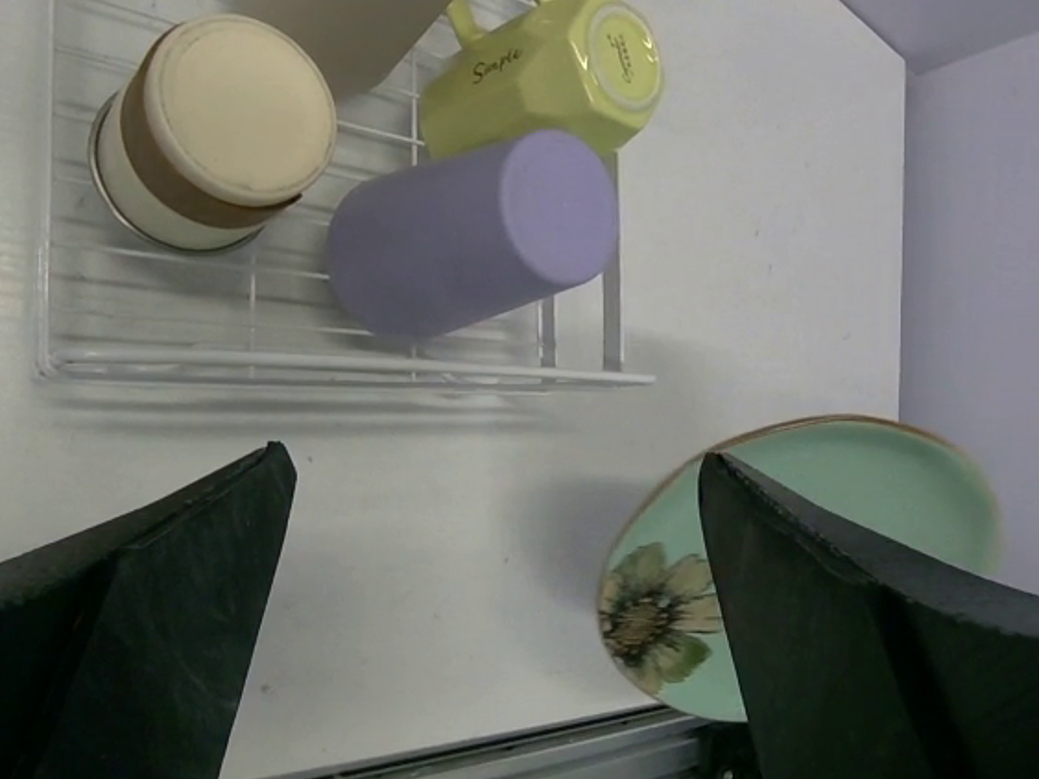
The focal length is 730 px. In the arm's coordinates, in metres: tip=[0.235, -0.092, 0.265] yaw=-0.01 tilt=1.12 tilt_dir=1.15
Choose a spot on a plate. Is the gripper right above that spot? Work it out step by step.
Plate: pixel (886, 475)
Spot straight below the gripper: (173, 447)
Offset right in the image ≈ 0.249 m
Offset up in the image ≈ -0.009 m
Image right, in the arm's axes = (cos(yaw), sin(yaw)) = (cos(-0.01), sin(-0.01)) = (1.000, -0.010)
Image up, in the arm's axes = (-sin(yaw), cos(yaw)) = (0.010, 1.000)
Move = offset right × image right + offset up × image up = 0.249 × (1.000, -0.010) + (-0.009) × (0.010, 1.000) = (0.249, -0.011) m
Goal = tip + move = (0.235, -0.092) + (0.249, -0.011) = (0.484, -0.103) m
Distance to move = √(0.249² + (-0.011)²) = 0.249 m
Lined up (within 0.02 m)? 0.249 ≥ 0.02, so no
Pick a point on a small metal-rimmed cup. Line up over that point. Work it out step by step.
Small metal-rimmed cup: pixel (218, 133)
Spot straight below the gripper: (173, 447)
Offset right in the image ≈ -0.024 m (measured in the arm's xy plane; from this camera angle, the point appears right of the landing spot)
Offset up in the image ≈ 0.106 m
Image right, in the arm's axes = (cos(yaw), sin(yaw)) = (cos(-0.01), sin(-0.01)) = (1.000, -0.010)
Image up, in the arm's axes = (-sin(yaw), cos(yaw)) = (0.010, 1.000)
Move = offset right × image right + offset up × image up = -0.024 × (1.000, -0.010) + 0.106 × (0.010, 1.000) = (-0.023, 0.106) m
Goal = tip + move = (0.235, -0.092) + (-0.023, 0.106) = (0.212, 0.014) m
Distance to move = √((-0.023)² + 0.106²) = 0.108 m
Lined up before the move (within 0.02 m)? 0.108 ≥ 0.02, so no
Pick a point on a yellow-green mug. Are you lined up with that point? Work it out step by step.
Yellow-green mug: pixel (571, 67)
Spot straight below the gripper: (173, 447)
Offset right in the image ≈ 0.111 m
Offset up in the image ≈ 0.165 m
Image right, in the arm's axes = (cos(yaw), sin(yaw)) = (cos(-0.01), sin(-0.01)) = (1.000, -0.010)
Image up, in the arm's axes = (-sin(yaw), cos(yaw)) = (0.010, 1.000)
Move = offset right × image right + offset up × image up = 0.111 × (1.000, -0.010) + 0.165 × (0.010, 1.000) = (0.113, 0.164) m
Goal = tip + move = (0.235, -0.092) + (0.113, 0.164) = (0.348, 0.072) m
Distance to move = √(0.113² + 0.164²) = 0.199 m
Lined up (within 0.02 m)? 0.199 ≥ 0.02, so no
